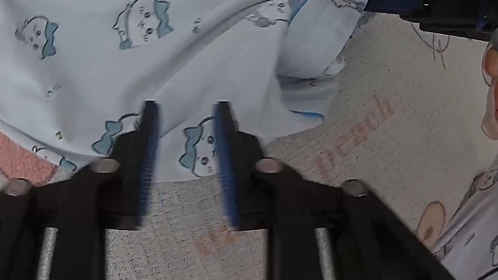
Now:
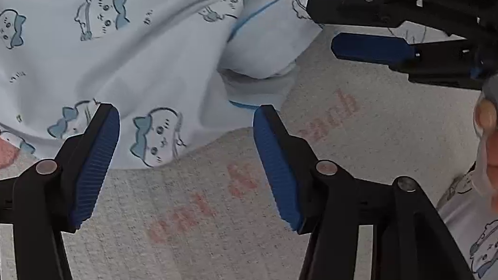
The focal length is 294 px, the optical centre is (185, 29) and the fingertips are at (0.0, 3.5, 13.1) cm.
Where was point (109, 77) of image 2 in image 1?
[157, 88]
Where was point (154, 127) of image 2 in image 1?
[205, 137]
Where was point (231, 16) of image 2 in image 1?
[282, 20]
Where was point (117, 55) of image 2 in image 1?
[163, 65]
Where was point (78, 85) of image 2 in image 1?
[122, 96]
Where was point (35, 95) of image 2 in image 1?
[74, 109]
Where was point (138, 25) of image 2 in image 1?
[186, 34]
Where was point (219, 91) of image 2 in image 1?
[276, 96]
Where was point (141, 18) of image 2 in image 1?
[188, 27]
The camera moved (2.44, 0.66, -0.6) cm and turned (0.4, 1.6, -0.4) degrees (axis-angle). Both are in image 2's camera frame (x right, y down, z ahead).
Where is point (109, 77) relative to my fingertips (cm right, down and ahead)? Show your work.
Match in image 1: (157, 88)
Lens distortion: small
Without the rotation = (157, 88) rotated by (-0.4, -1.6, 0.4) degrees = (148, 90)
Disparity in x = 148 - 109 = 39 px
Pixels from centre = 148 - 185 = -37 px
Depth = (focal length * move right - pixels from centre * move ahead) / disparity = (294 * 2.44 - (-37) * (-0.6)) / 39 = (717.36 - 22.2) / 39 = 695.16 / 39 = 17.8 cm
Right of the camera ≈ -4.8 cm
Down from the camera ≈ 3.0 cm
From the fingertips = (right, down, depth) - fingertips = (-4.8, 3.0, 17.8) - (0.0, 3.5, 13.1) = (-4.8, -0.5, 4.7) cm
Between the fingers? no
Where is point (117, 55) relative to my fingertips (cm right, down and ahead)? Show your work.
Match in image 1: (163, 65)
Lens distortion: small
Without the rotation = (163, 65) rotated by (-0.4, -1.6, 0.4) degrees = (154, 67)
Disparity in x = 154 - 117 = 37 px
Pixels from centre = 154 - 185 = -31 px
Depth = (focal length * move right - pixels from centre * move ahead) / disparity = (294 * 2.44 - (-31) * (-0.6)) / 37 = (717.36 - 18.6) / 37 = 698.76 / 37 = 18.9 cm
Right of the camera = (x - centre x) * depth / focal length = (117 - 185) * 18.9 / 294 = -4.4 cm
Down from the camera = (y - centre y) * depth / focal length = (55 - 29) * 18.9 / 294 = 1.7 cm
From the fingertips = (right, down, depth) - fingertips = (-4.4, 1.7, 18.9) - (0.0, 3.5, 13.1) = (-4.4, -1.8, 5.8) cm
Between the fingers? no
